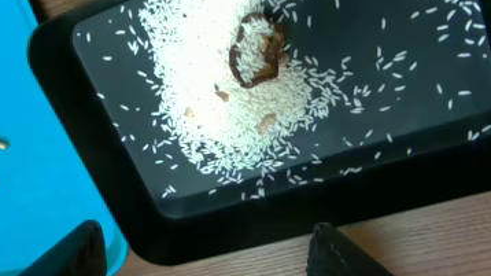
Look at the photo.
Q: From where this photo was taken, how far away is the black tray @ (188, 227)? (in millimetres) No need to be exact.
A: 335 mm
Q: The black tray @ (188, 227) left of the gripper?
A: yes
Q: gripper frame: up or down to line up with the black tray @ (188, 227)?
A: down
